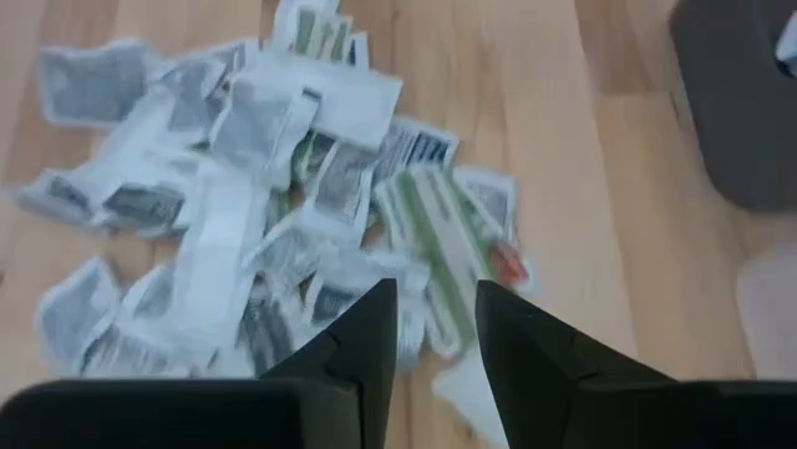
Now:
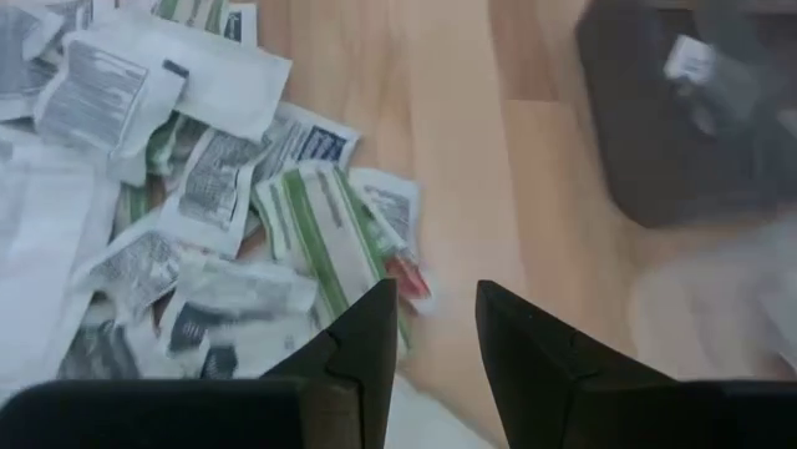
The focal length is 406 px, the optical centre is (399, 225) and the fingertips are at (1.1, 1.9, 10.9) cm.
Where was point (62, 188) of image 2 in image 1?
[230, 195]
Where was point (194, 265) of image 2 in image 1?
[328, 253]
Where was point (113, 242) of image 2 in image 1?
[267, 235]
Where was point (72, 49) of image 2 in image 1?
[235, 88]
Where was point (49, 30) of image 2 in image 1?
[216, 73]
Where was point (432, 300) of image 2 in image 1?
[530, 282]
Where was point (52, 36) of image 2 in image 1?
[219, 77]
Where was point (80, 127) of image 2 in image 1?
[242, 147]
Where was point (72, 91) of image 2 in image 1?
[236, 120]
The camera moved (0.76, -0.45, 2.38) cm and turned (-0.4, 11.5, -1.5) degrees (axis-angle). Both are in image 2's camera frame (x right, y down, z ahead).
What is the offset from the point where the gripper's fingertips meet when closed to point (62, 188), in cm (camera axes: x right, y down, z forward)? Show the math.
Match in image 1: (230, 195)
Lens distortion: small
Without the rotation = (230, 195) rotated by (0.4, -11.5, 1.5) degrees = (125, 182)
Shift in x = 125 - 62 = 63 px
Pixels from centre = 125 - 399 = -274 px
Depth = (focal length · move right - pixels from centre · move ahead) / shift = (406 · 0.76 - (-274) · 2.38) / 63 = (308.56 - (-652.12)) / 63 = 960.68 / 63 = 15.2 cm
Right of the camera ≈ -12.8 cm
Down from the camera ≈ -1.4 cm
Offset = (right, down, depth) - fingertips = (-12.8, -1.4, 15.2) - (1.1, 1.9, 10.9) = (-13.9, -3.3, 4.3) cm
Between the fingers? no
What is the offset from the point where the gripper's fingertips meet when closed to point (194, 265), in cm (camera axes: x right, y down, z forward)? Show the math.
Match in image 1: (328, 253)
Lens distortion: small
Without the rotation = (328, 253) rotated by (0.4, -11.5, 1.5) degrees = (239, 249)
Shift in x = 239 - 194 = 45 px
Pixels from centre = 239 - 399 = -160 px
Depth = (focal length · move right - pixels from centre · move ahead) / shift = (406 · 0.76 - (-160) · 2.38) / 45 = (308.56 - (-380.8)) / 45 = 689.36 / 45 = 15.3 cm
Right of the camera = (x - centre x) · depth / focal length = (194 - 399) · 15.3 / 406 = -7.7 cm
Down from the camera = (y - centre y) · depth / focal length = (265 - 225) · 15.3 / 406 = 1.5 cm
Offset = (right, down, depth) - fingertips = (-7.7, 1.5, 15.3) - (1.1, 1.9, 10.9) = (-8.8, -0.4, 4.4) cm
Between the fingers? no
